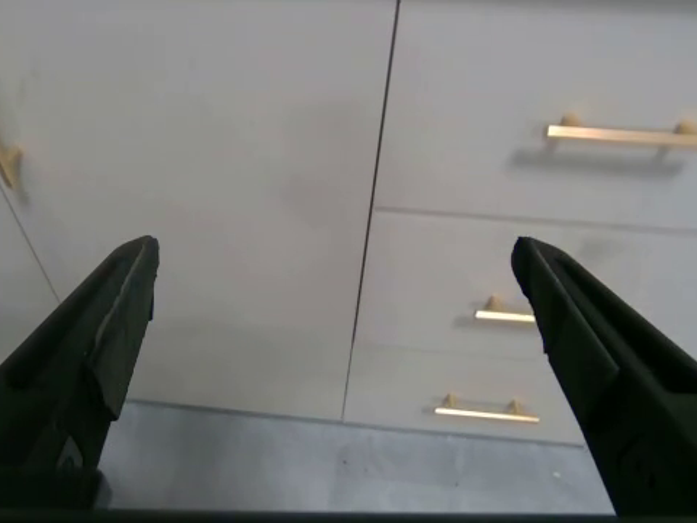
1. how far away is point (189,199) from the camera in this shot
The camera is 0.49m from point (189,199).
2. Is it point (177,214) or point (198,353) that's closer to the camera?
Point (177,214), it seems.
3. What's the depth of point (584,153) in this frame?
The depth is 0.43m.
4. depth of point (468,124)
Roughly 0.41m.
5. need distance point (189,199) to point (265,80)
I'd say 0.16m.
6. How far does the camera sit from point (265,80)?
I'd say 0.39m.
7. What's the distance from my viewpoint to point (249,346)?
Depth: 0.69m.
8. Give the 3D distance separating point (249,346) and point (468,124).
I'd say 0.45m.
